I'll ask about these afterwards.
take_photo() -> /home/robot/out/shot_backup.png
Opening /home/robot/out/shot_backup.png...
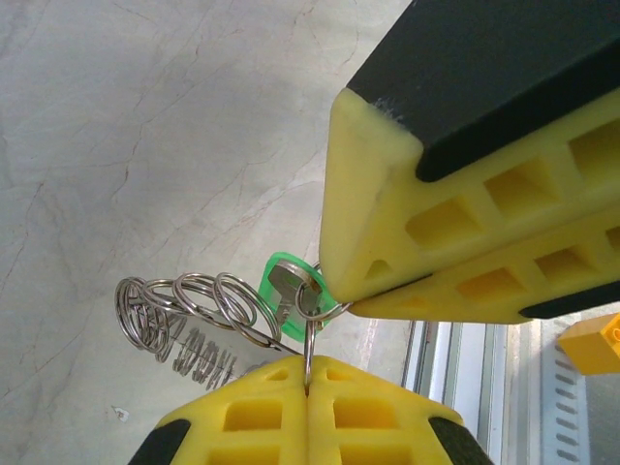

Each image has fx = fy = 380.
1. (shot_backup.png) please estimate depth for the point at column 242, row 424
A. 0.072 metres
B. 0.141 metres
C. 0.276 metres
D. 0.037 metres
A.
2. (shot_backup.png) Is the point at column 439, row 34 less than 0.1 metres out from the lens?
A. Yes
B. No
A.
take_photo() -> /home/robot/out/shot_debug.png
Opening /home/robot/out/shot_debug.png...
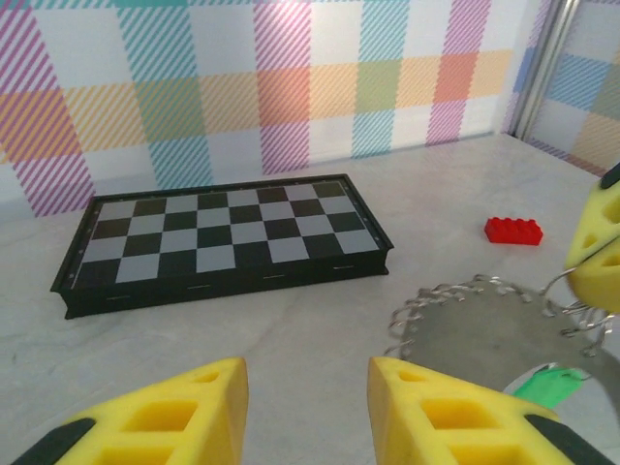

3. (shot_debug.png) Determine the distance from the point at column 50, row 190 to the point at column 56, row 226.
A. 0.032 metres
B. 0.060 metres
B.
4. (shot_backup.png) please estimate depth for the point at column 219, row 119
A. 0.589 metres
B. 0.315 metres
B.
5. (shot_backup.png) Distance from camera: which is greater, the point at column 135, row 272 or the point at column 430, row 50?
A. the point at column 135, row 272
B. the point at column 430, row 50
A.
